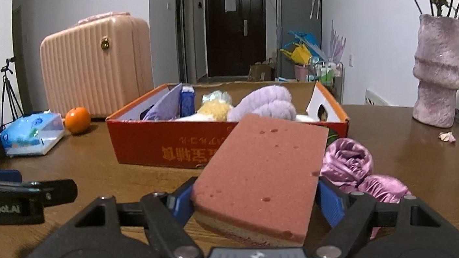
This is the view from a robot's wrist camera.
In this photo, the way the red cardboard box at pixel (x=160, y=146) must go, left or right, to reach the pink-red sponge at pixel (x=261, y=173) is right.
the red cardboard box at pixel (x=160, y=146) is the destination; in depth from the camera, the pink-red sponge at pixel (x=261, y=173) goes farther
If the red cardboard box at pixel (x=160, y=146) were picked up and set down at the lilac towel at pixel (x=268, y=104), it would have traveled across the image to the right.
